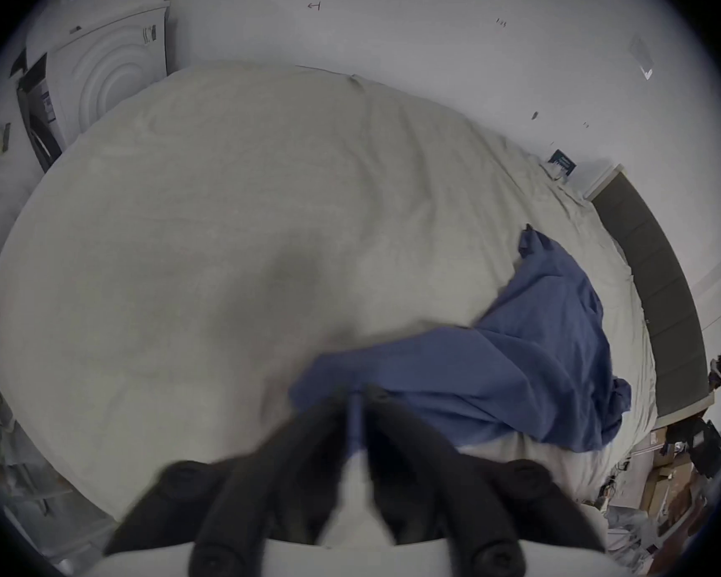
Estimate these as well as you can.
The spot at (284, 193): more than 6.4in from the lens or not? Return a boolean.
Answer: True
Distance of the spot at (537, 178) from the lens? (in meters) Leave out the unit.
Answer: 0.600
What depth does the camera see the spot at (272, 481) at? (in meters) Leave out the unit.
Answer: 0.046
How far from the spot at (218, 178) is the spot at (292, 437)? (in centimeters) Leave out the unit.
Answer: 29.4
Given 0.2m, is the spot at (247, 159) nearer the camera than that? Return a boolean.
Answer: False
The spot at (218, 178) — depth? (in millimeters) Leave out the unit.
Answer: 238
